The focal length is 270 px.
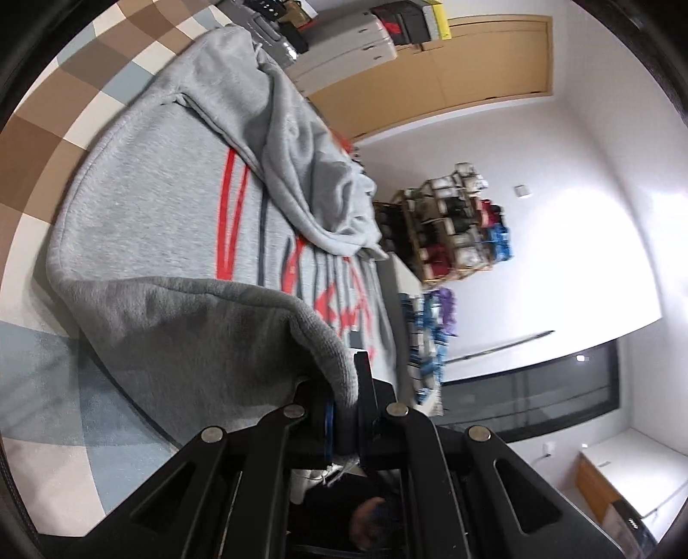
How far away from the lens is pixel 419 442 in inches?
2.47

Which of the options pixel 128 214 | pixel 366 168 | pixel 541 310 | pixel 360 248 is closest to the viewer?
pixel 128 214

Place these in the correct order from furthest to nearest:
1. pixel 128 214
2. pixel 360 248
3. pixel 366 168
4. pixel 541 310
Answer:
pixel 366 168
pixel 541 310
pixel 360 248
pixel 128 214

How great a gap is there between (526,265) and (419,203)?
81.0 centimetres

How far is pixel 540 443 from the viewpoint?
1.51 m

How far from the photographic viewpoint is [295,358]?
0.346ft

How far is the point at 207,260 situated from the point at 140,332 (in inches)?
3.26

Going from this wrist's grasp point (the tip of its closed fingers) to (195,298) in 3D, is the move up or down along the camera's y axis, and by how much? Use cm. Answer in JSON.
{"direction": "up", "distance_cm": 3.3}

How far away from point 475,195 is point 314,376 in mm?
1591

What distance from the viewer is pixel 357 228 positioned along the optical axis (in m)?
0.45

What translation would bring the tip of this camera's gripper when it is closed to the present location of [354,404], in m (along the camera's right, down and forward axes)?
(0.004, 0.004, -0.044)

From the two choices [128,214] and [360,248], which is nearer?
[128,214]

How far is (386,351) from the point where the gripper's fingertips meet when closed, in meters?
0.38

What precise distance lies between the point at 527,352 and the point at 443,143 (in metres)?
1.64

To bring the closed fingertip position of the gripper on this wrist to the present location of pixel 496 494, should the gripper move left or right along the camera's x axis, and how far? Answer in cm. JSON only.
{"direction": "right", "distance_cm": 3.7}

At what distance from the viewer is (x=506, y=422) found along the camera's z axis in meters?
1.65

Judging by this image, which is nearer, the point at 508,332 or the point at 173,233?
the point at 173,233

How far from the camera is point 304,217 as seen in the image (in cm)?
30.1

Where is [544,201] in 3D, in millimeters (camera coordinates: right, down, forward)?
(1400, -648, 1355)

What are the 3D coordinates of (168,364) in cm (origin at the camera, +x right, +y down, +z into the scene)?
(-9.0, 3.6, 11.1)

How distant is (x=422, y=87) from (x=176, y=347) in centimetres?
219.8

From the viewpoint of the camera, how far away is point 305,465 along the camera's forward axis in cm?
6.4

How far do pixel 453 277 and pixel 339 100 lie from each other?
5.005 ft

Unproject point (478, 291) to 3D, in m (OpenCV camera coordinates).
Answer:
(0.853, -0.021, 1.511)

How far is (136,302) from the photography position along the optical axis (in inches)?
3.94

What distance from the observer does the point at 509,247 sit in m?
1.31
